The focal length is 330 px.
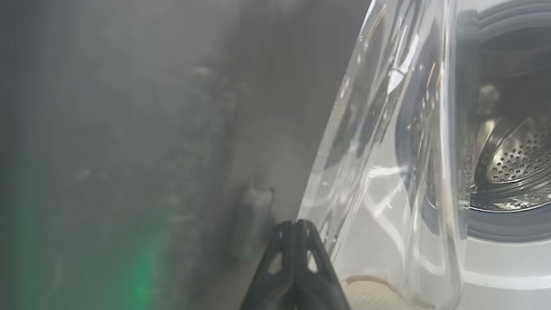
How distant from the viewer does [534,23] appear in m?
0.352

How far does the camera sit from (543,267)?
43.2 centimetres

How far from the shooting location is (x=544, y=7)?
340 millimetres

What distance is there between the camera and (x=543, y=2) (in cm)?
33.8

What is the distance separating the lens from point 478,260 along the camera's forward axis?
0.483 m

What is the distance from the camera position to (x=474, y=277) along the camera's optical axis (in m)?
0.493

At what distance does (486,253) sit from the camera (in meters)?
0.471

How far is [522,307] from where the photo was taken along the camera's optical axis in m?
0.458

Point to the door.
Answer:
[76,139]

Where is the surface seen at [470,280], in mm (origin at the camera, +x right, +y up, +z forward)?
(314, -202, 498)

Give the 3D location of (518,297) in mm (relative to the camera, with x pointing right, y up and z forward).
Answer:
(369, -217, 458)
